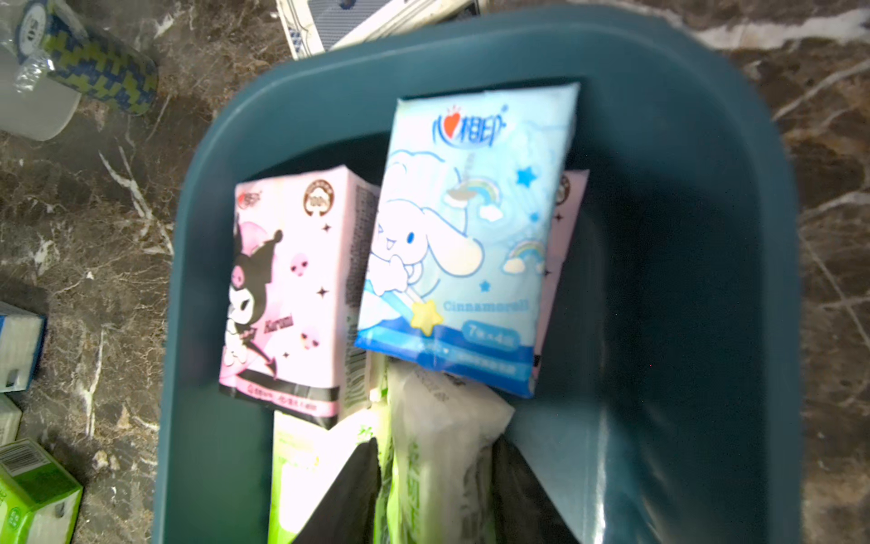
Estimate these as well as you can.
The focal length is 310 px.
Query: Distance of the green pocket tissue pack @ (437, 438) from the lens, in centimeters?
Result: 7.3 cm.
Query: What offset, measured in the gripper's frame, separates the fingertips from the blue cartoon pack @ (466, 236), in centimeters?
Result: Right 0.9 cm, then up 6.1 cm, then forward 1.6 cm.
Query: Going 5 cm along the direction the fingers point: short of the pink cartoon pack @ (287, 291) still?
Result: No.
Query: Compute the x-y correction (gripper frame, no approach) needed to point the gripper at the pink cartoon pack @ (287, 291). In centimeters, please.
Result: Left 4.7 cm, then up 4.1 cm.
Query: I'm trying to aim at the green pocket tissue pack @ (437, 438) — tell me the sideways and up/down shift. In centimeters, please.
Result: Right 0.1 cm, then up 2.3 cm.
